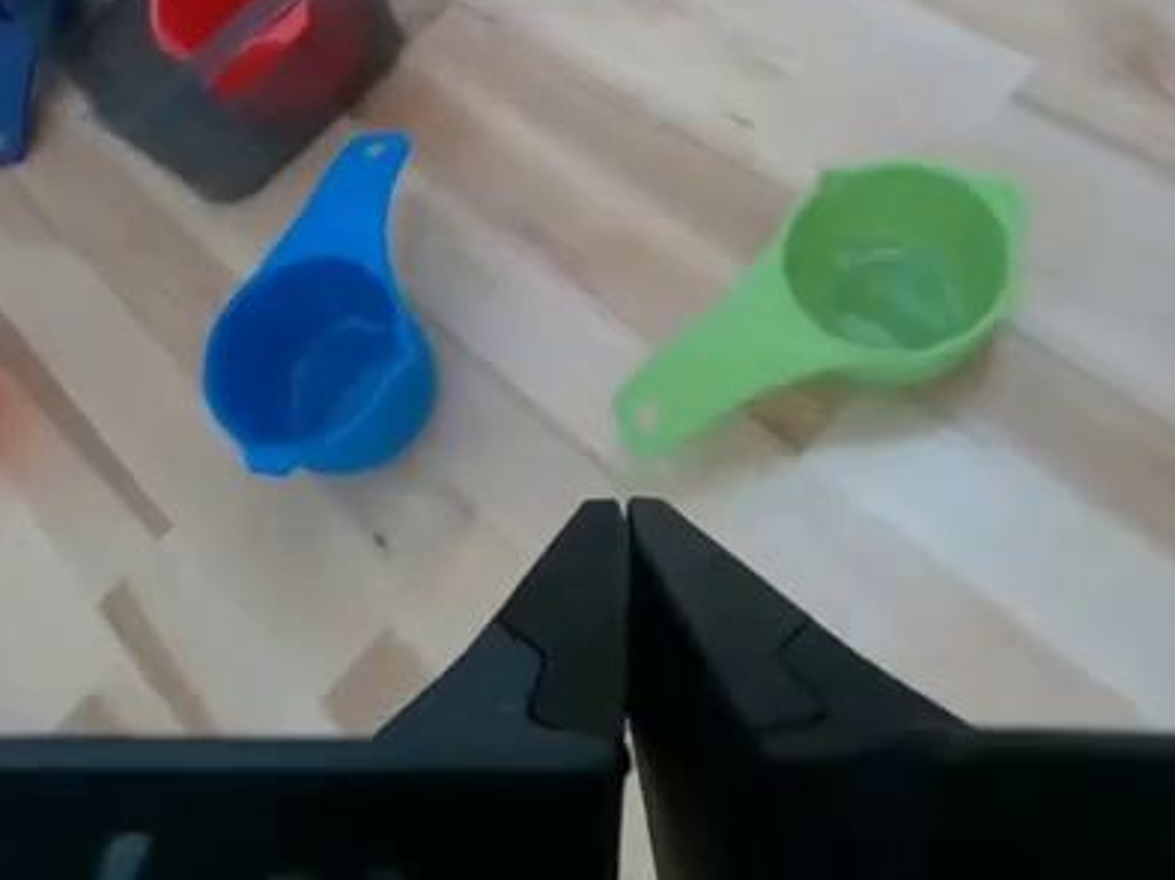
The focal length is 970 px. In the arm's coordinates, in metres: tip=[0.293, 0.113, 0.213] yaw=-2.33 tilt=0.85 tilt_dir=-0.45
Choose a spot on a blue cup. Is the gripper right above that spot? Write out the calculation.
Blue cup: at (320, 368)
Going straight down, the gripper lands at: (799, 718)
Error right in the picture ≈ -0.172 m
Error up in the picture ≈ 0.140 m
Picture right, in the arm's axes = (cos(yaw), sin(yaw)) = (cos(-2.33), sin(-2.33)) = (-0.688, -0.725)
Picture up, in the arm's axes = (-sin(yaw), cos(yaw)) = (0.725, -0.688)
Move = error right * picture right + error up * picture up = -0.172 * (-0.688, -0.725) + 0.140 * (0.725, -0.688) = (0.220, 0.028) m
New position = tip + move = (0.293, 0.113) + (0.220, 0.028) = (0.513, 0.141) m
Distance to move = sqrt(0.220^2 + 0.028^2) = 0.222 m
Lined up (within 0.02 m)? 0.222 >= 0.02, so no
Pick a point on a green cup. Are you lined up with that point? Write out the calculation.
Green cup: at (878, 287)
Going straight down, the gripper lands at: (799, 718)
Error right in the picture ≈ 0.044 m
Error up in the picture ≈ 0.140 m
Picture right, in the arm's axes = (cos(yaw), sin(yaw)) = (cos(-2.33), sin(-2.33)) = (-0.688, -0.725)
Picture up, in the arm's axes = (-sin(yaw), cos(yaw)) = (0.725, -0.688)
Move = error right * picture right + error up * picture up = 0.044 * (-0.688, -0.725) + 0.140 * (0.725, -0.688) = (0.071, -0.128) m
New position = tip + move = (0.293, 0.113) + (0.071, -0.128) = (0.364, -0.015) m
Distance to move = sqrt(0.071^2 + (-0.128)^2) = 0.146 m
Lined up (within 0.02 m)? 0.146 >= 0.02, so no
